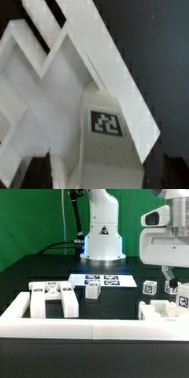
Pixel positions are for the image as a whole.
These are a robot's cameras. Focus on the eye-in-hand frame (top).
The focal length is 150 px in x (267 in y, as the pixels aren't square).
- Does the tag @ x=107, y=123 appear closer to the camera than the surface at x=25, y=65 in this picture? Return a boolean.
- true
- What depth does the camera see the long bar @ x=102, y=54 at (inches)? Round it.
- 5 in
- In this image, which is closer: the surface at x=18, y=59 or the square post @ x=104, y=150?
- the square post @ x=104, y=150
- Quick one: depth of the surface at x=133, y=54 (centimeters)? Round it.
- 16 cm
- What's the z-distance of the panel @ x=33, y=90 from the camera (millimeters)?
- 145 mm
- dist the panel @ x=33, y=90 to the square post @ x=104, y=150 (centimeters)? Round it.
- 10 cm
